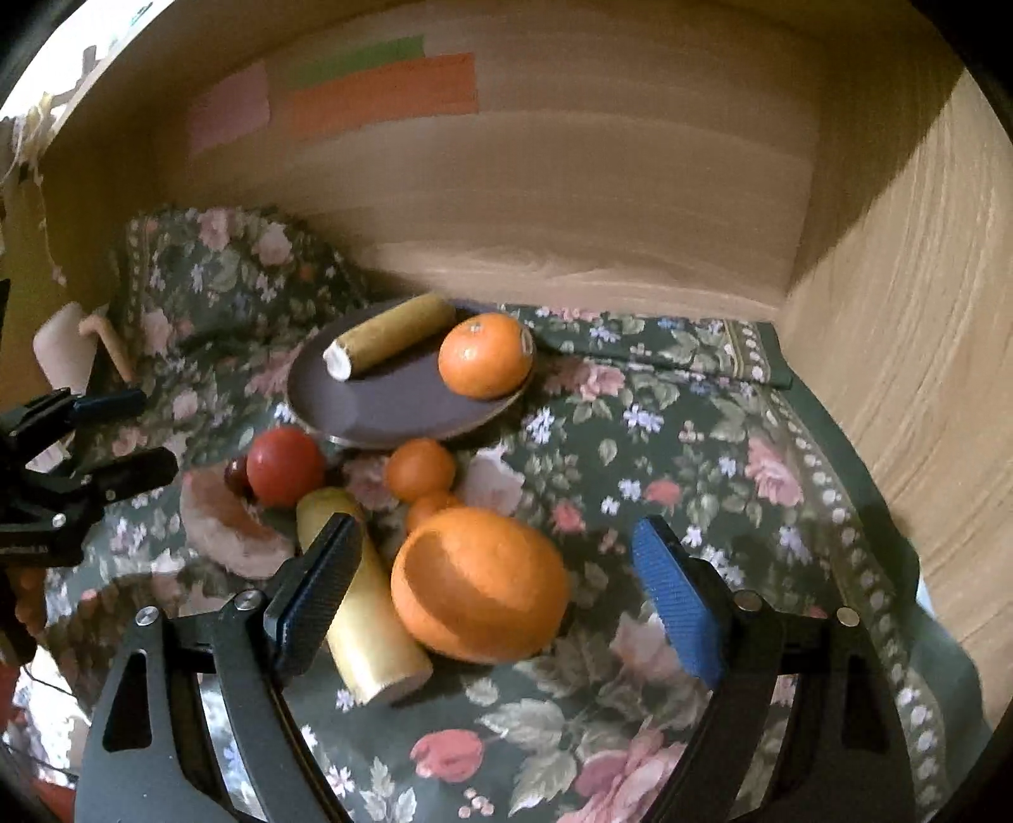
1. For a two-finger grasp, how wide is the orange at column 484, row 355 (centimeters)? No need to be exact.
approximately 6 centimeters
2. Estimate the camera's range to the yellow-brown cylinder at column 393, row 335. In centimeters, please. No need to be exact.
approximately 29 centimeters
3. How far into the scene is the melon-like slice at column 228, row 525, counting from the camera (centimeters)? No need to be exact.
approximately 17 centimeters
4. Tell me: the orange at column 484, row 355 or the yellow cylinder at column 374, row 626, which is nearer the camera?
the yellow cylinder
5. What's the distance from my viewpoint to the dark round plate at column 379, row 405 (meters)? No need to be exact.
approximately 0.27 meters
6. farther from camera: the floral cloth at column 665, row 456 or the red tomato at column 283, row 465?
the floral cloth
